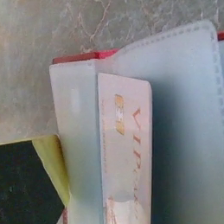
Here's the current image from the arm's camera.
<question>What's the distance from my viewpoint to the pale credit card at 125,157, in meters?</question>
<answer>0.096 meters</answer>
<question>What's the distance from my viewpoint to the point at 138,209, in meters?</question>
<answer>0.088 meters</answer>
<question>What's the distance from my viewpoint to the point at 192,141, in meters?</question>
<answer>0.079 meters</answer>
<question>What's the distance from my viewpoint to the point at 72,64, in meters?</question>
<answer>0.145 meters</answer>
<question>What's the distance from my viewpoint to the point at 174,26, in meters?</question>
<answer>0.098 meters</answer>
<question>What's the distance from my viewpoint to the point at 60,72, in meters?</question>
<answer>0.159 meters</answer>
